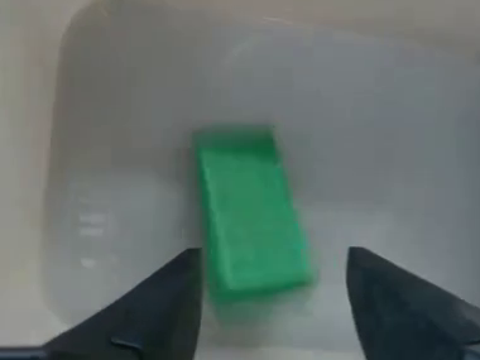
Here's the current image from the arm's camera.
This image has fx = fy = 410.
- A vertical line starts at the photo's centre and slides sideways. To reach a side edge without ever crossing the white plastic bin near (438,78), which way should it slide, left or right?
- Left
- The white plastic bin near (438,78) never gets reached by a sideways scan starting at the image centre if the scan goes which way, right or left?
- Left
